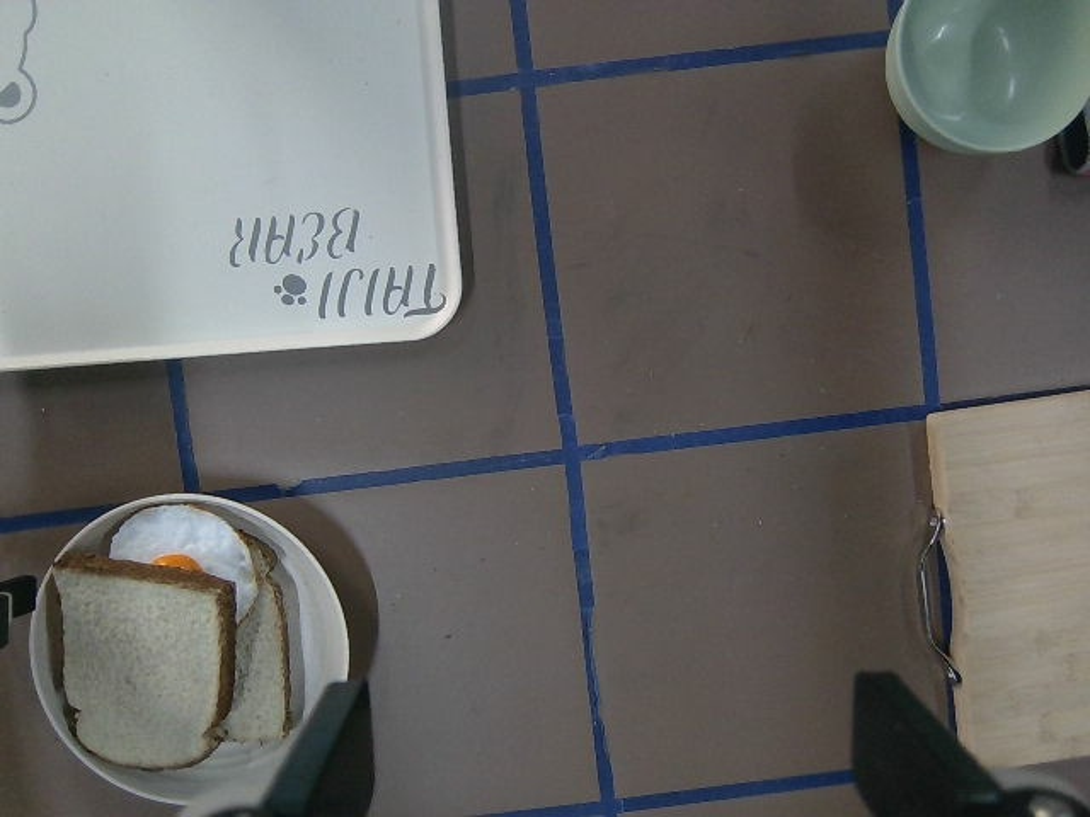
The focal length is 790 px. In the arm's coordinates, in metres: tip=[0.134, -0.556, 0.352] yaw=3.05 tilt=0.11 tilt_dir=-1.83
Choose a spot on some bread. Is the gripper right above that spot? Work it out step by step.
Bread: pixel (145, 630)
Where the gripper would land: (560, 494)
Error right in the image ≈ -0.253 m
Error up in the image ≈ -0.071 m
Image right, in the arm's axes = (cos(yaw), sin(yaw)) = (cos(3.05), sin(3.05)) = (-0.996, 0.091)
Image up, in the arm's axes = (-sin(yaw), cos(yaw)) = (-0.091, -0.996)
Move = error right * image right + error up * image up = -0.253 * (-0.996, 0.091) + (-0.071) * (-0.091, -0.996) = (0.258, 0.048) m
New position = tip + move = (0.134, -0.556) + (0.258, 0.048) = (0.392, -0.508) m
Length of the move = sqrt(0.258^2 + 0.048^2) = 0.262 m
Lined up (within 0.02 m)? 0.262 >= 0.02, so no
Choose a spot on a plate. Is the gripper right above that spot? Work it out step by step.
Plate: pixel (312, 605)
Where the gripper would land: (560, 494)
Error right in the image ≈ -0.163 m
Error up in the image ≈ -0.067 m
Image right, in the arm's axes = (cos(yaw), sin(yaw)) = (cos(3.05), sin(3.05)) = (-0.996, 0.091)
Image up, in the arm's axes = (-sin(yaw), cos(yaw)) = (-0.091, -0.996)
Move = error right * image right + error up * image up = -0.163 * (-0.996, 0.091) + (-0.067) * (-0.091, -0.996) = (0.168, 0.052) m
New position = tip + move = (0.134, -0.556) + (0.168, 0.052) = (0.302, -0.504) m
Length of the move = sqrt(0.168^2 + 0.052^2) = 0.176 m
Lined up (within 0.02 m)? 0.176 >= 0.02, so no
